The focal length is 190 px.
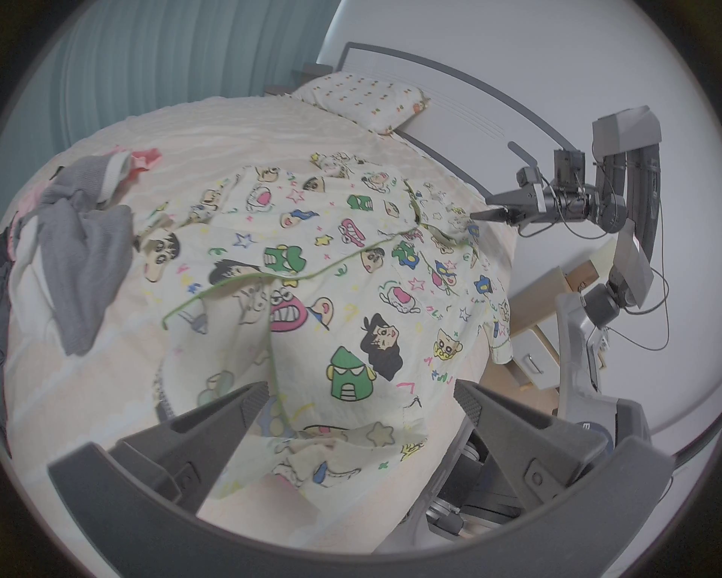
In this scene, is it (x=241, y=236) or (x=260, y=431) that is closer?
(x=260, y=431)

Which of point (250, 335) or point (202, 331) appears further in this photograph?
point (250, 335)

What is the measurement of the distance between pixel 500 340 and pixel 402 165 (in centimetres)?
54.4

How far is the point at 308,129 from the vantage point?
0.485 metres

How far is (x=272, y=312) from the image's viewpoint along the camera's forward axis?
16.8 cm

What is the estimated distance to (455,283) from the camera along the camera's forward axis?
11.32 inches

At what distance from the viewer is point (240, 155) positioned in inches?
11.52

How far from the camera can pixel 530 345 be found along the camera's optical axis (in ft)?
2.117

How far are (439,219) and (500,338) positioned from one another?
273 millimetres

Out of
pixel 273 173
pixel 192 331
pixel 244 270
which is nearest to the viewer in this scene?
pixel 192 331

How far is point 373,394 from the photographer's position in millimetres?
155

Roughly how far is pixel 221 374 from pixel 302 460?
0.297 ft

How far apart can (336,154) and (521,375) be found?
1.257 metres

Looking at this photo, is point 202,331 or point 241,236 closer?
point 202,331

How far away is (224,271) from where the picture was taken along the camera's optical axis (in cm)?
13.7

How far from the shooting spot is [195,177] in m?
0.230

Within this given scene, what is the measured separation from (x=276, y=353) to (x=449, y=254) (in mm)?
315

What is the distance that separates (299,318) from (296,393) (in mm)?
62

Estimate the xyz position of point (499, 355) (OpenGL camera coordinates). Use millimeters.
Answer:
(218, -103, -255)

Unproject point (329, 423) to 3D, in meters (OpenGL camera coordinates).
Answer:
(-0.023, -0.106, -0.134)

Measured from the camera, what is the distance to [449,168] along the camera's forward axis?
2.599ft

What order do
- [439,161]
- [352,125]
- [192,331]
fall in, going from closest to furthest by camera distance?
1. [192,331]
2. [352,125]
3. [439,161]

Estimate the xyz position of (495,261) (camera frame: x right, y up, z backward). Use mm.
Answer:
(323, 65, -405)
